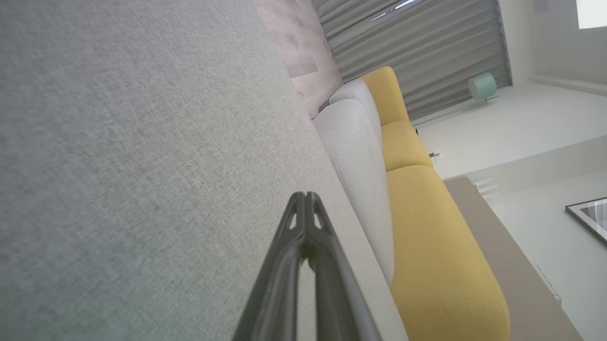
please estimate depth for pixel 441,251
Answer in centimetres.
89.8 cm.
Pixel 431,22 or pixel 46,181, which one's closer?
Pixel 46,181.
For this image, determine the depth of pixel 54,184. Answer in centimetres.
9.5 cm.
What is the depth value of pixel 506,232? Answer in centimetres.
117.5 cm.
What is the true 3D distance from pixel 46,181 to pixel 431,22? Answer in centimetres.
380.9 cm.
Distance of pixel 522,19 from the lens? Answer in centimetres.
253.6 cm.
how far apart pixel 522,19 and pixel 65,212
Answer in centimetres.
409.6 cm.
